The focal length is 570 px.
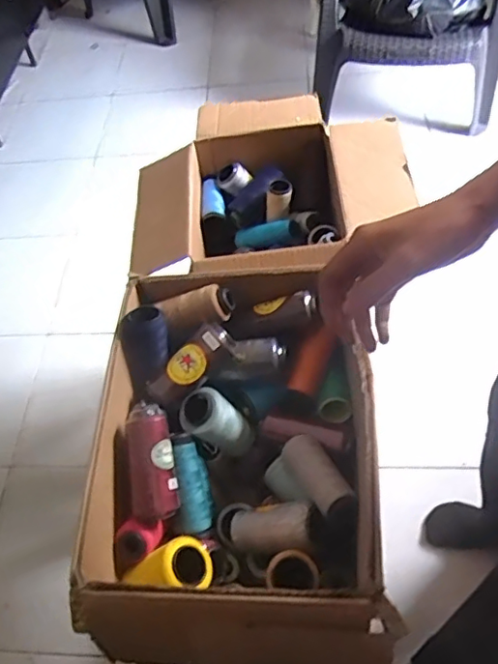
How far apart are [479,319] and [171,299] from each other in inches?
31.70

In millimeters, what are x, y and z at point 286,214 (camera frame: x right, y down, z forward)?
(63, -198, 961)

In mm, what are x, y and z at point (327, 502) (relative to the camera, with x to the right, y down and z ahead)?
(78, 171, 583)

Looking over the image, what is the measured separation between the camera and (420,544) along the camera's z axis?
1211mm

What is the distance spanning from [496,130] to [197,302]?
194.7 cm

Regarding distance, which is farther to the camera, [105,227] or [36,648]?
[105,227]

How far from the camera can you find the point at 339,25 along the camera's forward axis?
71.40 inches

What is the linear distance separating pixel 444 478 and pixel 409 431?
12.3 centimetres

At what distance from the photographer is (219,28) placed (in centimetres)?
245.2

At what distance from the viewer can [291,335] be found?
703 mm

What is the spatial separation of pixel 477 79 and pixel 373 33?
35.2 centimetres

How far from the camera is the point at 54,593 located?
1.213 metres

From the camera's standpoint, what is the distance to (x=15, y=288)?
5.771 ft

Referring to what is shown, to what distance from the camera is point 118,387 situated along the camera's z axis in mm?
650

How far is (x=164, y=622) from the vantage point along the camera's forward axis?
0.516 m

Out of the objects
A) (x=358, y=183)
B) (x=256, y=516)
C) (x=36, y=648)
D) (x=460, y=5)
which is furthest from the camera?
(x=460, y=5)

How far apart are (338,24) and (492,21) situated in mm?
447

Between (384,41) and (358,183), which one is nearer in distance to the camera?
(358,183)

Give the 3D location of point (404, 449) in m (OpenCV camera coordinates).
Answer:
(0.341, 0.260, 1.284)

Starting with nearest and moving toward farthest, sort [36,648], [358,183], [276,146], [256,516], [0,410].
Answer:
[256,516]
[358,183]
[276,146]
[36,648]
[0,410]

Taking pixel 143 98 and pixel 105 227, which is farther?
pixel 143 98

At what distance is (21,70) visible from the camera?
2.282 m

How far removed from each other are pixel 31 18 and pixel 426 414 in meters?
2.272
